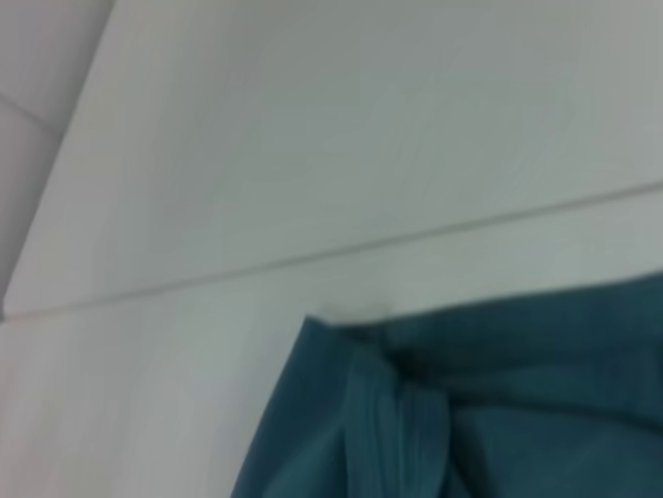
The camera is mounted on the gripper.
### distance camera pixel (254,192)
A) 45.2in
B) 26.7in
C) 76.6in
B

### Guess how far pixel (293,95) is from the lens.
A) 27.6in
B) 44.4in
A

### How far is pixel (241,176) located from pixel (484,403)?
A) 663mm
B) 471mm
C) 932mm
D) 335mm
D

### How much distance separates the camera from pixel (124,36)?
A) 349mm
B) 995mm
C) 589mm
B

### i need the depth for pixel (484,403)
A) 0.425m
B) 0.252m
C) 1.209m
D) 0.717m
A

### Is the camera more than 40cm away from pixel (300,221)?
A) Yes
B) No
A

